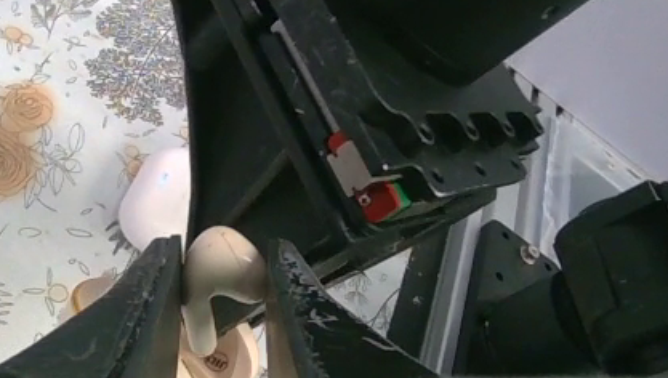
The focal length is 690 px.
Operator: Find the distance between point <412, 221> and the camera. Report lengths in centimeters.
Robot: 15.2 centimetres.
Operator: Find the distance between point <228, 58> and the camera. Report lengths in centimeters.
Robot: 16.8 centimetres.
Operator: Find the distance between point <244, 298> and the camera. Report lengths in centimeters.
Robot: 14.4 centimetres.
